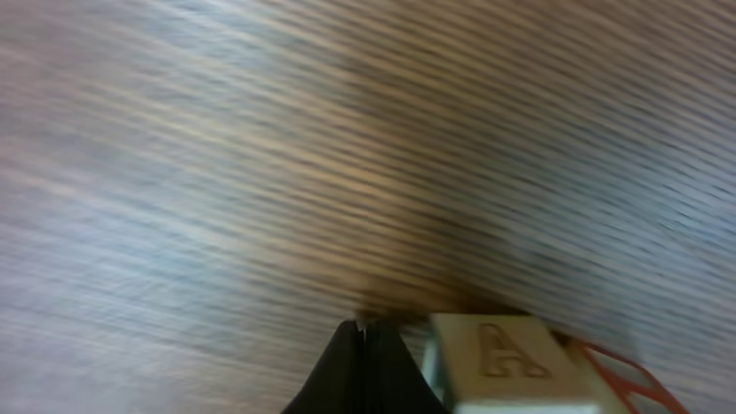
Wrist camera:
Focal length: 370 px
How long would a straight line from the point at (147,344) to the point at (166,27) be in cm? A rough figure will do. 8 centimeters
How long would a straight line from the point at (713,320) to the point at (41,322) be in cm? A rough figure will do. 19 centimeters
How long would a straight line from the point at (357,299) to the point at (441,276) be in cm? A rough figure will do. 2 centimeters
